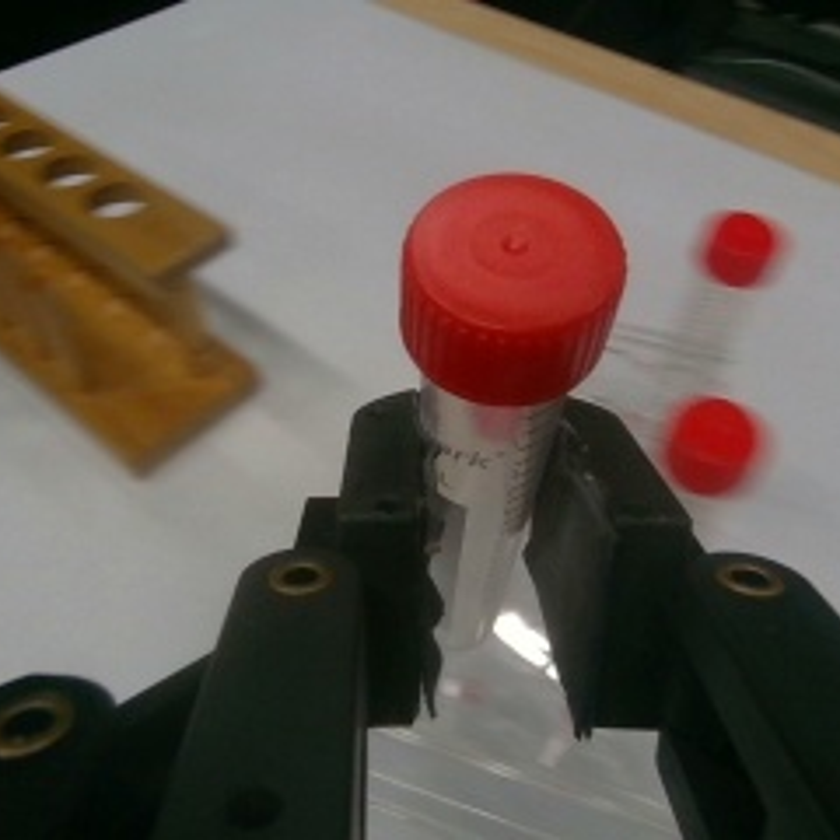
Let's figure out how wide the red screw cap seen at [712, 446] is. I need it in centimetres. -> Maybe 1.8 cm.
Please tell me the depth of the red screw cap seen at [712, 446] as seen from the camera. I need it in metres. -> Roughly 0.158 m from the viewpoint.
